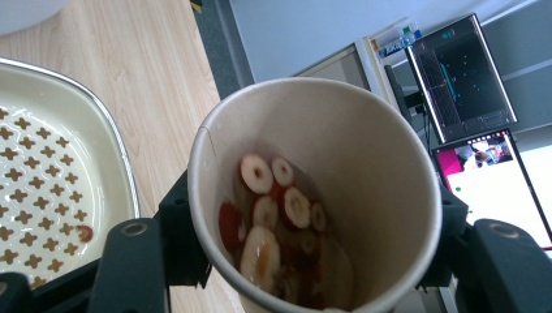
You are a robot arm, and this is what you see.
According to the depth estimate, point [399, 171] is 0.089 meters from the camera.
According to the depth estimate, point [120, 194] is 0.191 meters from the camera.
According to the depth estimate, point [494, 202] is 1.486 meters from the camera.
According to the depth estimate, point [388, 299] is 0.058 meters from the camera.
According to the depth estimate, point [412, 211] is 0.081 meters from the camera.
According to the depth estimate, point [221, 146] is 0.090 meters from the camera.
